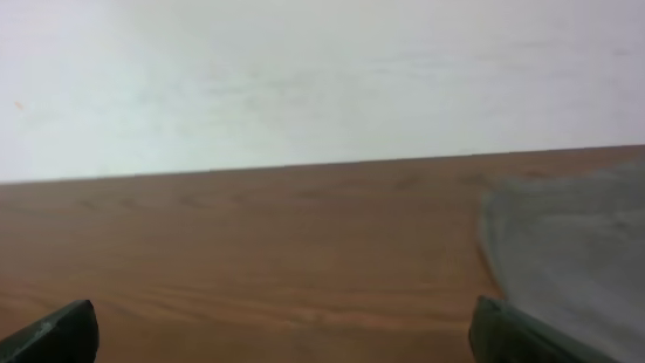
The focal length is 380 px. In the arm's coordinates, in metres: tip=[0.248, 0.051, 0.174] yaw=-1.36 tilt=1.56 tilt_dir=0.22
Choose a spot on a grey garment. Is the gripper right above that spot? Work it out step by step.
Grey garment: pixel (569, 226)
Spot straight below the gripper: below the picture
Offset right in the picture: about 0.264 m
Offset up in the picture: about 0.268 m
Picture right, in the arm's axes = (cos(yaw), sin(yaw)) = (cos(-1.36), sin(-1.36)) = (0.209, -0.978)
Picture up, in the arm's axes = (-sin(yaw), cos(yaw)) = (0.978, 0.209)
Move = offset right * picture right + offset up * picture up = 0.264 * (0.209, -0.978) + 0.268 * (0.978, 0.209) = (0.317, -0.202) m
New position = tip + move = (0.248, 0.051) + (0.317, -0.202) = (0.565, -0.151) m
Distance to move = sqrt(0.317^2 + (-0.202)^2) = 0.376 m
Lined up (within 0.02 m)? 0.376 >= 0.02, so no
